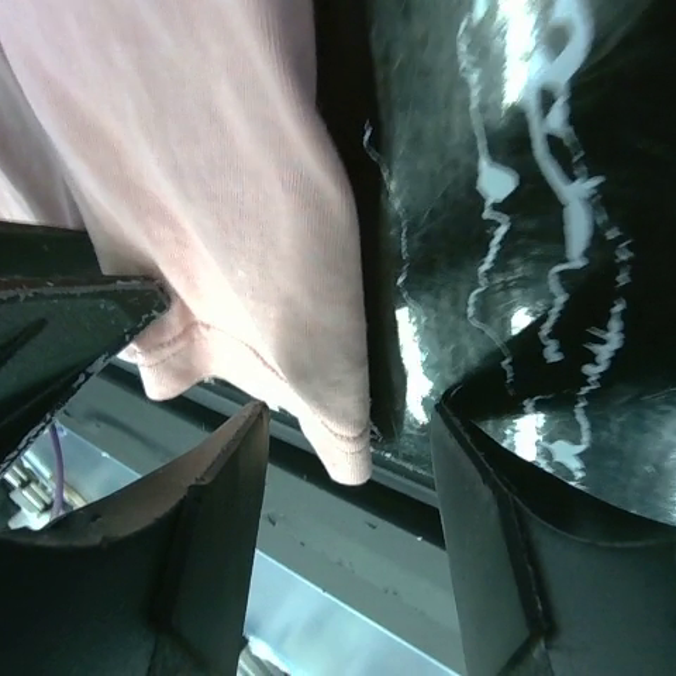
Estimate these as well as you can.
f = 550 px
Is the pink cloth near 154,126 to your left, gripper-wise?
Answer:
yes
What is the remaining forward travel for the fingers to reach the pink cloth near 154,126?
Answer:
about 4.0 cm
